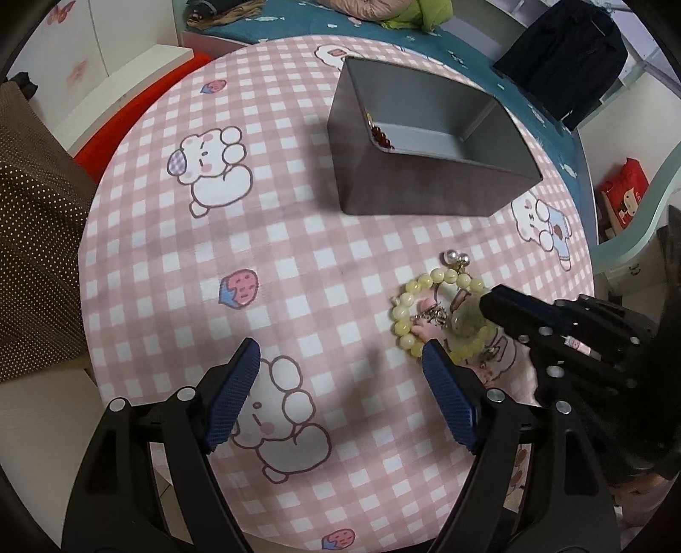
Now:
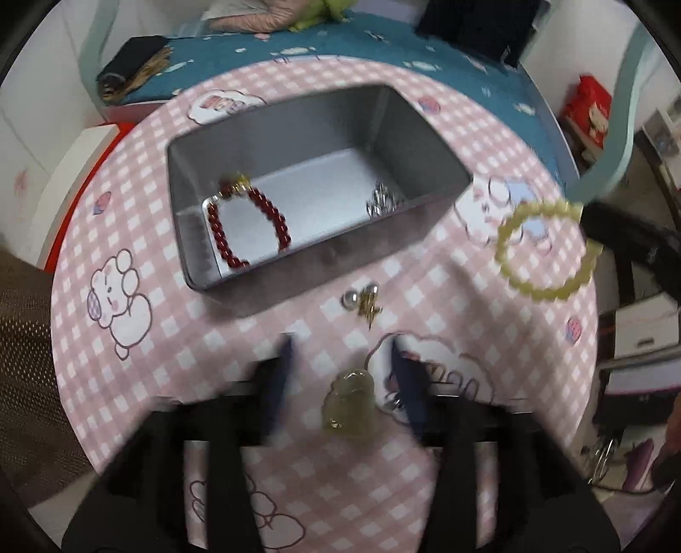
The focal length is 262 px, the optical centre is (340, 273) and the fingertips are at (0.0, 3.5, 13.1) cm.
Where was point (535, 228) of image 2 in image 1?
[561, 249]
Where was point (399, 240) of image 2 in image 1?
[474, 209]
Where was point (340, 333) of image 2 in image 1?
[423, 255]
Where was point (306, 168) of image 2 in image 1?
[415, 131]
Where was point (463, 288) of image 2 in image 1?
[509, 263]
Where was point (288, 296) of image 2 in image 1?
[389, 212]
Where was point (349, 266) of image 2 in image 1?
[439, 209]
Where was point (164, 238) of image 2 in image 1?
[283, 131]
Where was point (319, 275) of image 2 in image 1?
[417, 204]
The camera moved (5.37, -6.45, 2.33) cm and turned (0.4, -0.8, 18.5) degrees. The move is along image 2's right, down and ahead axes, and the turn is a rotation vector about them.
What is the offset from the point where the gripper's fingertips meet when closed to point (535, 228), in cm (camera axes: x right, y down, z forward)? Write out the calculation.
Same point in image 1: (561, 249)
Lens distortion: too large to triangulate
Estimated depth: about 19.7 cm
Right of the camera: about 18.7 cm
Down from the camera: about -4.3 cm
From the fingertips = (right, down, depth) - fingertips = (18.7, -4.3, 19.7) - (0.0, 3.5, 13.1) = (18.7, -7.8, 6.6) cm
Between the fingers? no
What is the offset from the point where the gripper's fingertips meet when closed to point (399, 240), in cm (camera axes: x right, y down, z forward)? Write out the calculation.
Same point in image 1: (474, 209)
Lens distortion: too large to triangulate
Estimated depth: about 15.1 cm
Right of the camera = (x - centre x) * depth / focal length = (399 - 340) * 15.1 / 262 = 3.4 cm
Down from the camera = (y - centre y) * depth / focal length = (240 - 273) * 15.1 / 262 = -1.9 cm
From the fingertips = (right, down, depth) - fingertips = (3.4, -1.9, 15.1) - (0.0, 3.5, 13.1) = (3.4, -5.4, 2.0) cm
Between the fingers? no
